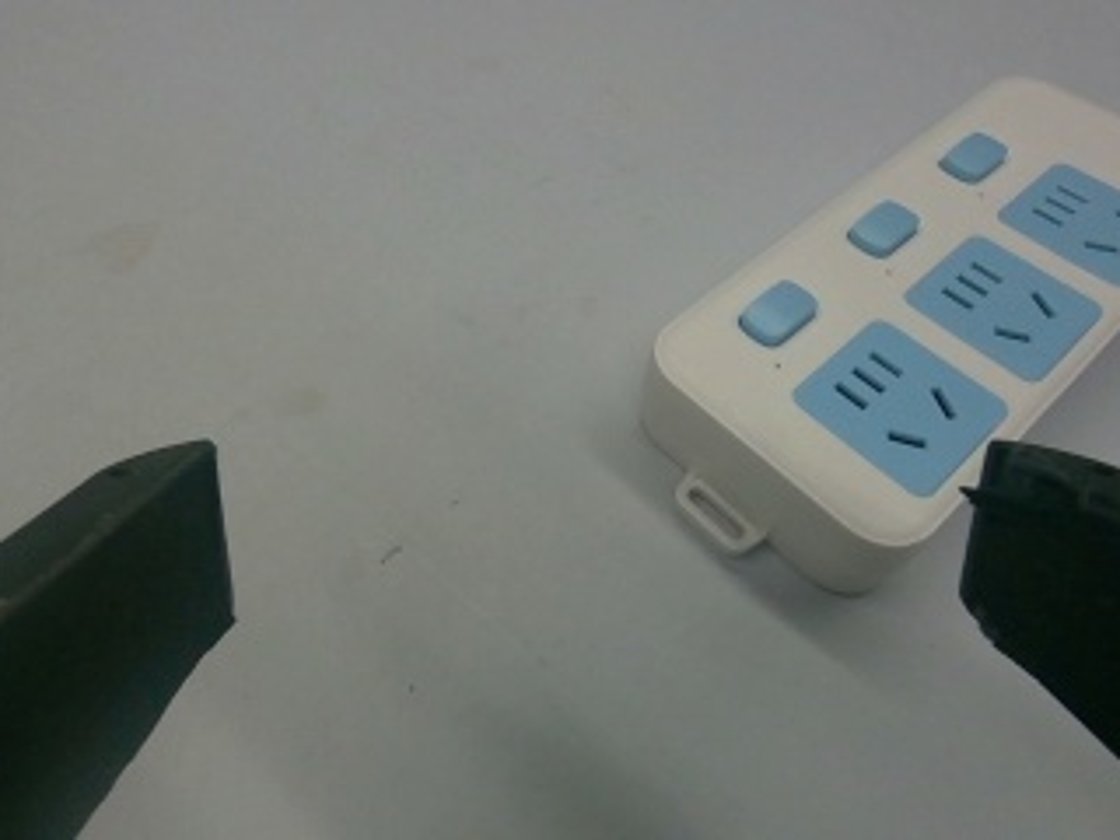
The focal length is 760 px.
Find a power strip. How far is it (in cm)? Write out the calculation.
Position in the image: (890, 341)
Edge pixels: (827, 211), (1035, 419)
Apparent size = sqrt((1035 - 827)**2 + (419 - 211)**2) = 294 px
Real size ~ 7.0 cm
Distance = focal length * real size / apparent size = 760 * 7.0 / 294 = 18.1 cm
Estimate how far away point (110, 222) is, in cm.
23.9
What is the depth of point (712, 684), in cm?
15.9
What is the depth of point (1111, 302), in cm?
17.7
